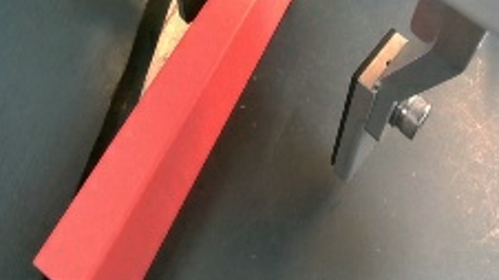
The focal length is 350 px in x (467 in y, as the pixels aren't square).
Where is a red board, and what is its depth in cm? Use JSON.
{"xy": [100, 252], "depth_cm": 10.0}
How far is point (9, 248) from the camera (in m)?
0.111
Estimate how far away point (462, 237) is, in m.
0.136
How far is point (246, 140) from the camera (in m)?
0.152
